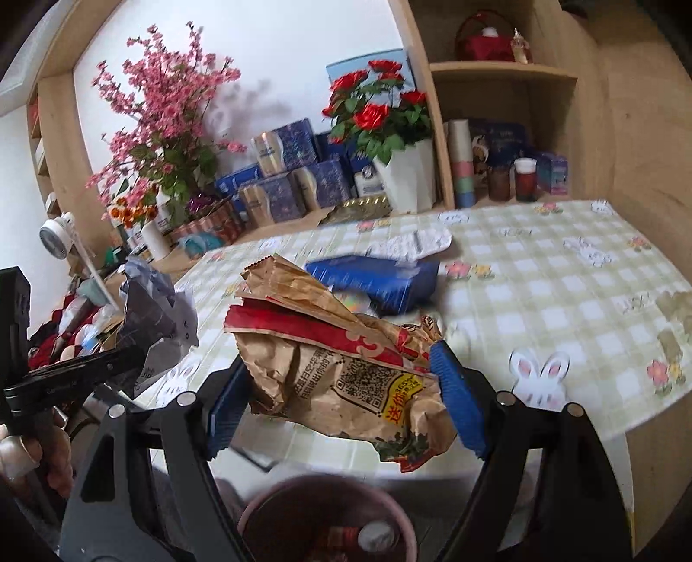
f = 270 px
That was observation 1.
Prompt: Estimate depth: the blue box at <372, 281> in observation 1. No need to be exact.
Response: 0.29 m

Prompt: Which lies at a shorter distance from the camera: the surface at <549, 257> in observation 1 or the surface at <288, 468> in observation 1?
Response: the surface at <288, 468> in observation 1

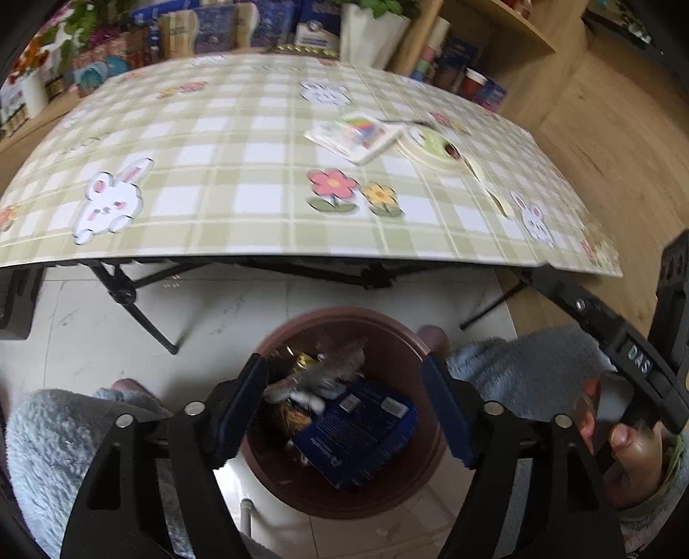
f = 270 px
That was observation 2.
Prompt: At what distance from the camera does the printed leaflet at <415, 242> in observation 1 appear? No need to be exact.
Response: 0.44 m

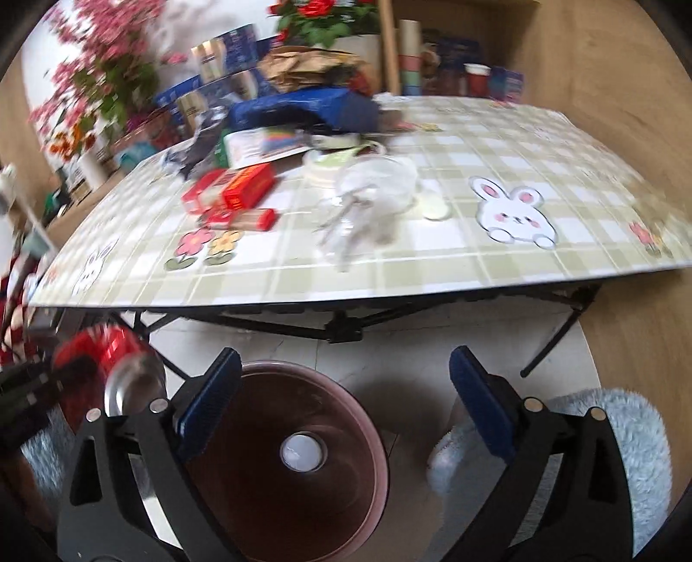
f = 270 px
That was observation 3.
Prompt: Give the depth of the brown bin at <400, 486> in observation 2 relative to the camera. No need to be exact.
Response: 0.24 m

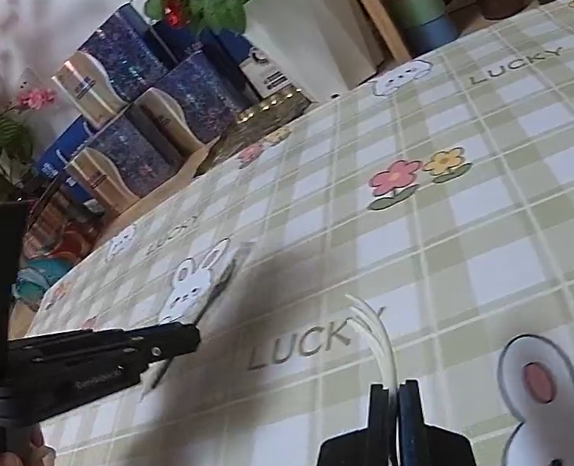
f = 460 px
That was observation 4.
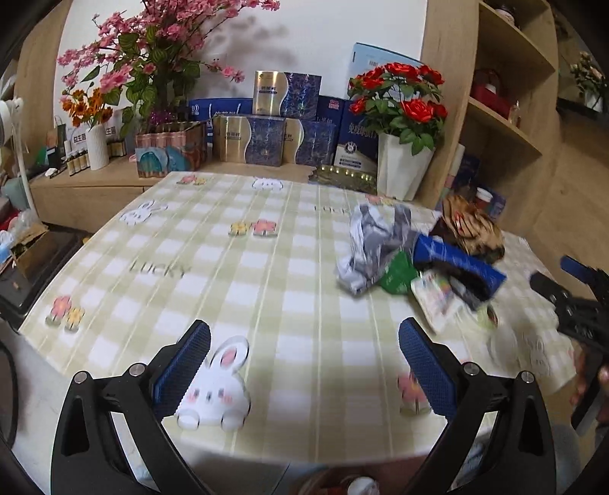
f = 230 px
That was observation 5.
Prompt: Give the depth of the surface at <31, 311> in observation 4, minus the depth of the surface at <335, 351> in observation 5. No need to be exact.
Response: 0.79 m

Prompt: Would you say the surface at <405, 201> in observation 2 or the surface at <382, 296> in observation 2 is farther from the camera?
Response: the surface at <382, 296> in observation 2

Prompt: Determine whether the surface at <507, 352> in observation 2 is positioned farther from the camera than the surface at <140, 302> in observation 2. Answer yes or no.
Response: no

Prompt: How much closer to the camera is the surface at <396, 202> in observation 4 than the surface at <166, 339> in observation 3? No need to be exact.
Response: 0.43 m

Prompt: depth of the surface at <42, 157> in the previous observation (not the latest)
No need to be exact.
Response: 1.04 m

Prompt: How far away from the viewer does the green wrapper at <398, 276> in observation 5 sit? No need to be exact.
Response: 0.27 m

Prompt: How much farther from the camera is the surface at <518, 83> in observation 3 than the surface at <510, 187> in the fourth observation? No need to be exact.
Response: 0.25 m

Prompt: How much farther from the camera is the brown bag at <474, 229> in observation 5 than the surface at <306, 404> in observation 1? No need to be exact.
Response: 0.14 m

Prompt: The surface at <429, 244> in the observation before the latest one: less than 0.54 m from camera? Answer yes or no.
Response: yes

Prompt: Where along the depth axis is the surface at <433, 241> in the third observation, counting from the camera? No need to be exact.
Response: 0.17 m

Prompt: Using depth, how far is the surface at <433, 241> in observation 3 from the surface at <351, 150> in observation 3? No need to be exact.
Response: 0.14 m

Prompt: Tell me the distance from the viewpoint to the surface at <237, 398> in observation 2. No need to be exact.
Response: 0.08 m

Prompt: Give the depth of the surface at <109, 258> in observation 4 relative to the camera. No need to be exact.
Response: 0.66 m

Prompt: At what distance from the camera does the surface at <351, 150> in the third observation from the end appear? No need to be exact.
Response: 0.24 m

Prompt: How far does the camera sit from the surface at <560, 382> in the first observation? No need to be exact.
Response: 0.19 m

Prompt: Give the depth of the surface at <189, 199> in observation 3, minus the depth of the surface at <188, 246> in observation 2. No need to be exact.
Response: 0.08 m

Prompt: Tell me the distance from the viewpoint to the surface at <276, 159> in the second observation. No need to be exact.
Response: 0.20 m

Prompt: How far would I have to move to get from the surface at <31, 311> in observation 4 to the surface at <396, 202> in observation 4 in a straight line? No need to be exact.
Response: 1.02 m

